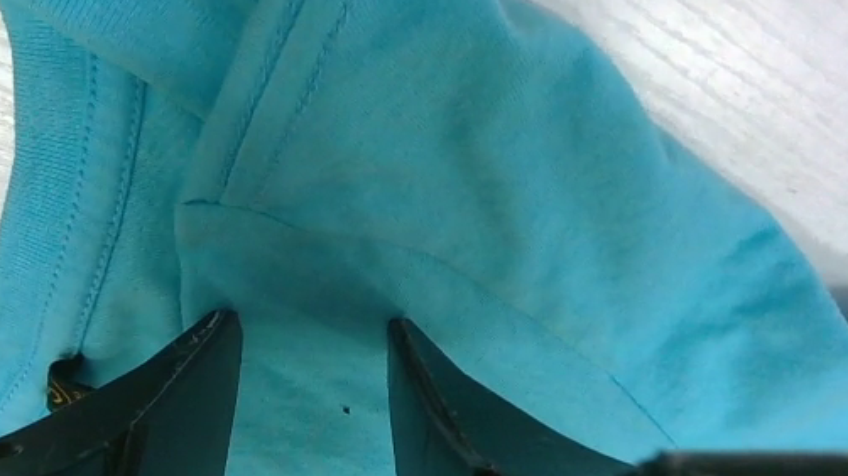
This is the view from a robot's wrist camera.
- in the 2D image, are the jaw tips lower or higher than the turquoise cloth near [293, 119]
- lower
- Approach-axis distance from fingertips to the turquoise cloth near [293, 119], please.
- 0.016m
